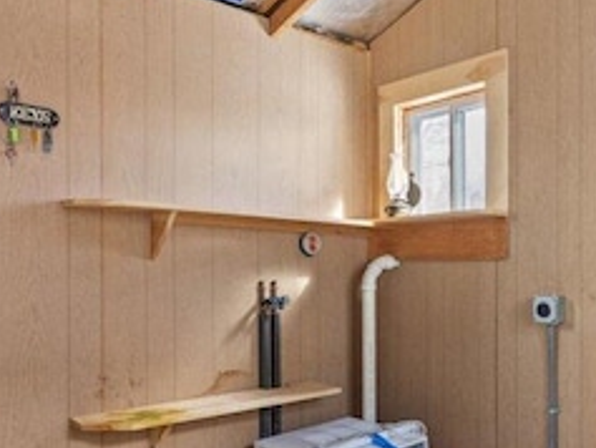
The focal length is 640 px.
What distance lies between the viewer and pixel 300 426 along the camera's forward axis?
316 cm

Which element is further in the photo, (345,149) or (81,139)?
(345,149)

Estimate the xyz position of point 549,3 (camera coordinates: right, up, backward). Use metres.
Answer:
(1.05, 0.92, -2.56)

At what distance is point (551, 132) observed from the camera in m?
2.53

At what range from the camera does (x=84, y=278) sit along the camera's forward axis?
2744mm

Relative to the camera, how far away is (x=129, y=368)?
2806mm

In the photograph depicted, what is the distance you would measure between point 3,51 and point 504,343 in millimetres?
2153

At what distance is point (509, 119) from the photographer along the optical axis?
2713mm

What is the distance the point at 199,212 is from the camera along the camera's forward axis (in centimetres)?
276

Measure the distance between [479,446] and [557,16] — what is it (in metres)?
1.92

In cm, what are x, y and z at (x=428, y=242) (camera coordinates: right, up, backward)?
(65, -9, -309)

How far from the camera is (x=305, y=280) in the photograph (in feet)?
10.7

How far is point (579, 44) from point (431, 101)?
90 cm

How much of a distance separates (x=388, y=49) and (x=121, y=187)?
148 centimetres

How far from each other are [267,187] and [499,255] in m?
1.13

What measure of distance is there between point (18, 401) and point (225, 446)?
0.84m

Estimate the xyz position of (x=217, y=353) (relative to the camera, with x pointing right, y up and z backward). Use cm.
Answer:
(-31, -58, -301)

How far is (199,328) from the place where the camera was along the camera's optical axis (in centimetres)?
298

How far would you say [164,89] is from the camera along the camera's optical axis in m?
2.94

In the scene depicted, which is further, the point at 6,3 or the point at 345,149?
the point at 345,149

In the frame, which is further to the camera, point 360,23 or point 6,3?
point 360,23
